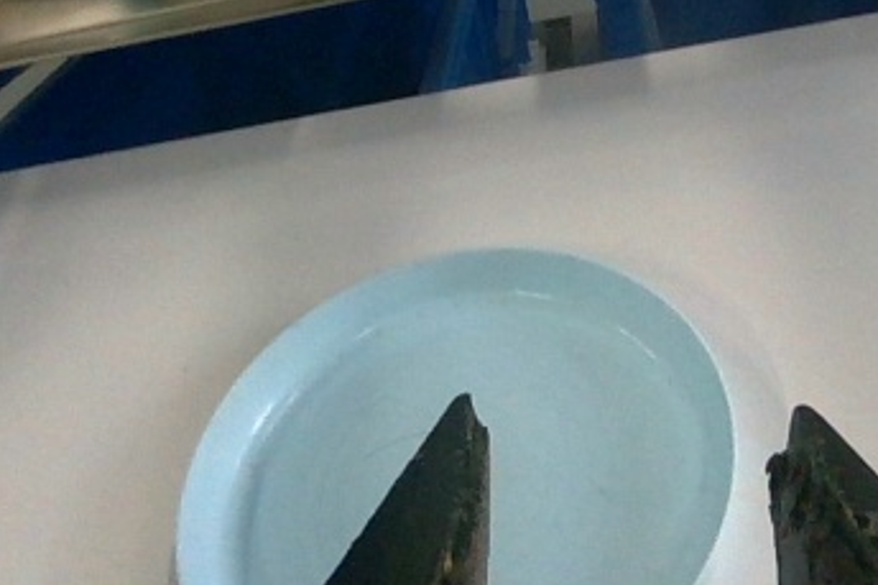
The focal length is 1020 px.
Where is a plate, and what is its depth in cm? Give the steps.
Pixel: (595, 387)
Edges: (199, 454), (728, 493)
Size in pixels = √((728 − 199)² + (493 − 454)²) = 530 px
True size ≈ 18.2 cm
Depth = focal length × true size / size in pixels = 1020 × 18.2 / 530 = 35.0 cm
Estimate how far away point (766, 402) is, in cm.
34.9
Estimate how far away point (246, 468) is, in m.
0.360
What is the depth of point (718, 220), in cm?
42.8
